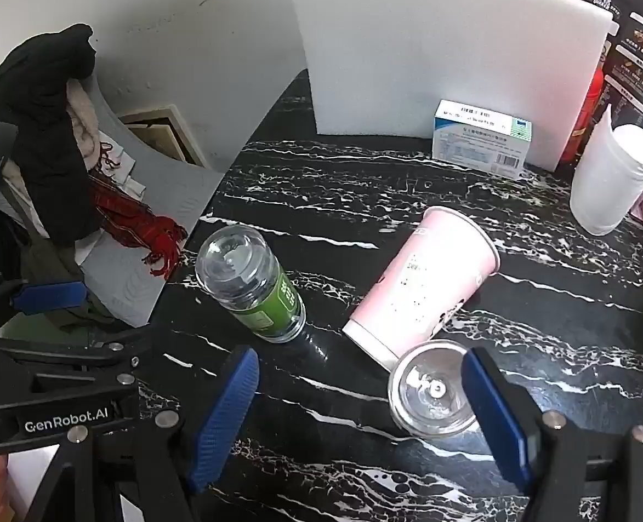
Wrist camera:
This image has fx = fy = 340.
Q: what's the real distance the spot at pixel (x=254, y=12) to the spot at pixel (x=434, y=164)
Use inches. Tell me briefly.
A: I get 19.2 inches.
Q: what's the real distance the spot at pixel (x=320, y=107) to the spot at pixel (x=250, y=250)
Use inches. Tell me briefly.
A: I get 11.7 inches.
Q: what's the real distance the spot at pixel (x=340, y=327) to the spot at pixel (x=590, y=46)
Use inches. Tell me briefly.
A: I get 15.4 inches.
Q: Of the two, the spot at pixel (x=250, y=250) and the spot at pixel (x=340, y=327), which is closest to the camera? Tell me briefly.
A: I'd say the spot at pixel (x=250, y=250).
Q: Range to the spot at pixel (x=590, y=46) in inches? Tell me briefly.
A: Around 7.8 inches.
